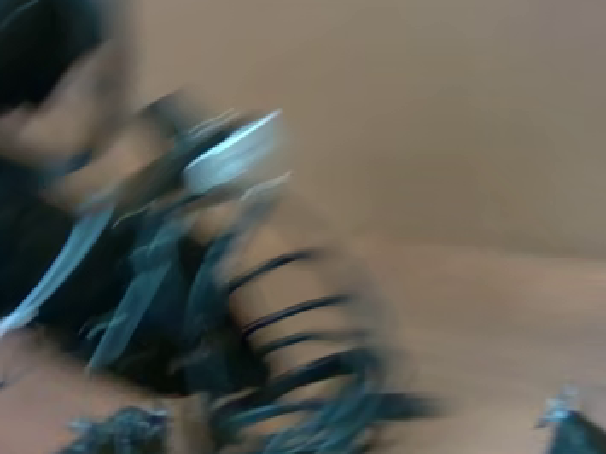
<question>Say whether the point at [135, 331] is located less than 50 centimeters from the camera that shot this.
A. Yes
B. No</question>
<answer>A</answer>
<question>Say whether the point at [260, 258] is located less than 35 centimeters from the camera that shot this.
A. Yes
B. No</question>
<answer>B</answer>
<question>Say whether the point at [152, 250] is located less than 50 centimeters from the camera that shot this.
A. Yes
B. No</question>
<answer>A</answer>
<question>Say whether the point at [565, 328] is located less than 20 centimeters from the camera that shot this.
A. No
B. Yes</question>
<answer>A</answer>
